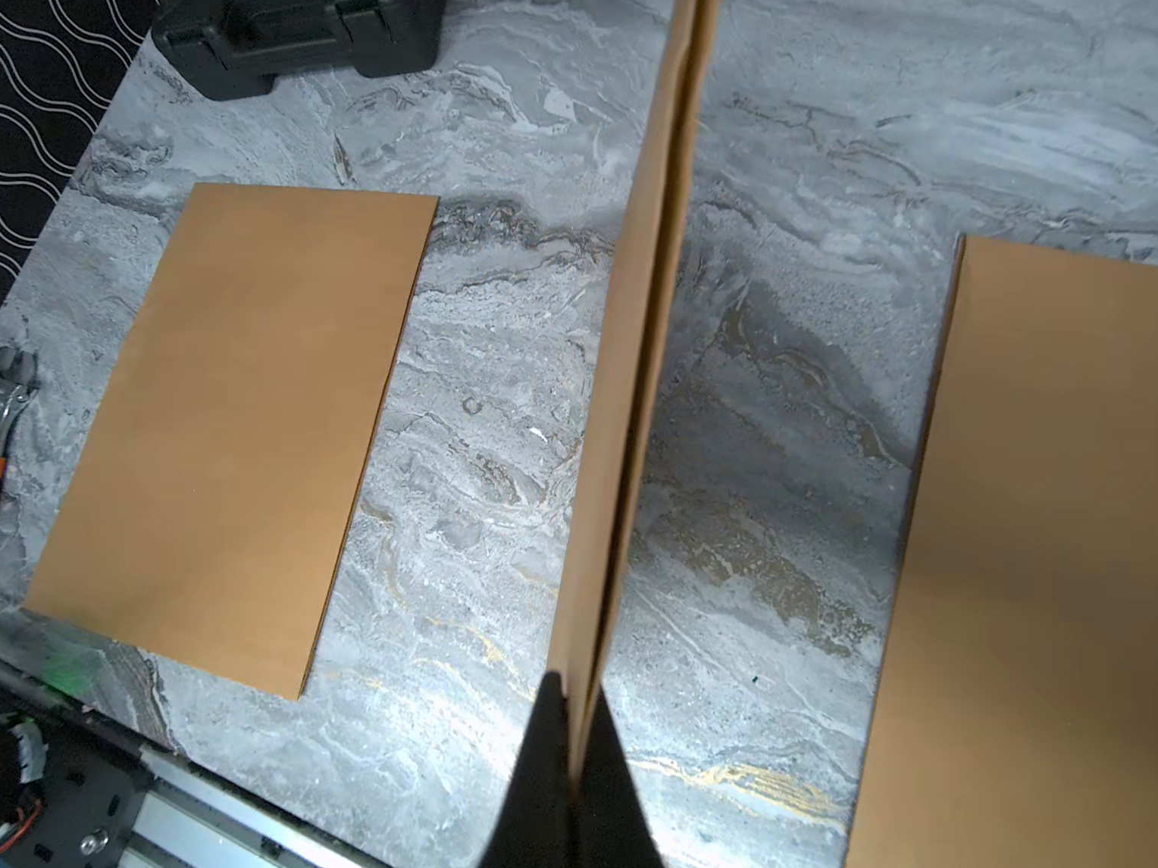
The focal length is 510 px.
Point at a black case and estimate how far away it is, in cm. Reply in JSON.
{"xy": [245, 26], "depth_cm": 42.8}
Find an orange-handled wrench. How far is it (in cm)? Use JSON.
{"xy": [3, 376], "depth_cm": 42.9}
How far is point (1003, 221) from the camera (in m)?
0.315
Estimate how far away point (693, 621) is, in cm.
28.8
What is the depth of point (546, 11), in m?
0.432
